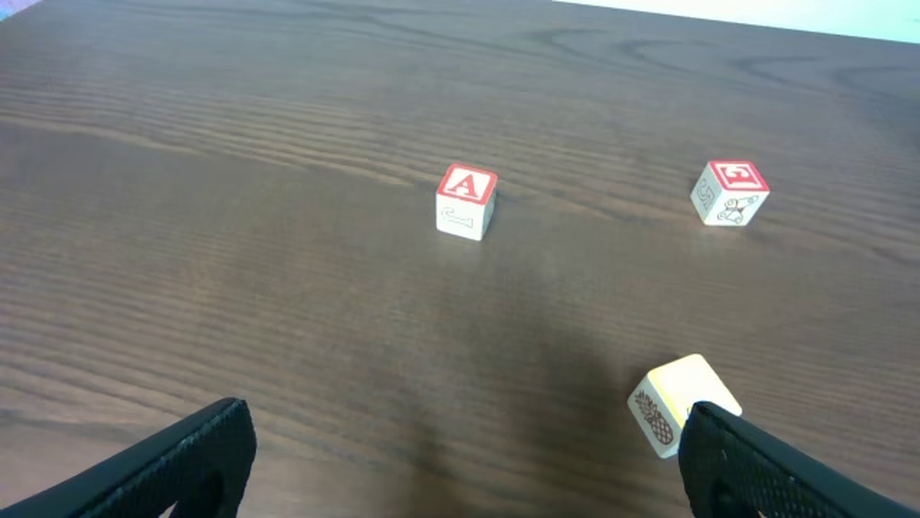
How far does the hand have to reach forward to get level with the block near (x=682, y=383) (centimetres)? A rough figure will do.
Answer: 8
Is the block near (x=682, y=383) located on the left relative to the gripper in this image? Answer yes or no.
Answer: no
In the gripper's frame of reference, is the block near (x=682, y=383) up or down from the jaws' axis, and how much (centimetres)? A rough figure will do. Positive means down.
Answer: 6
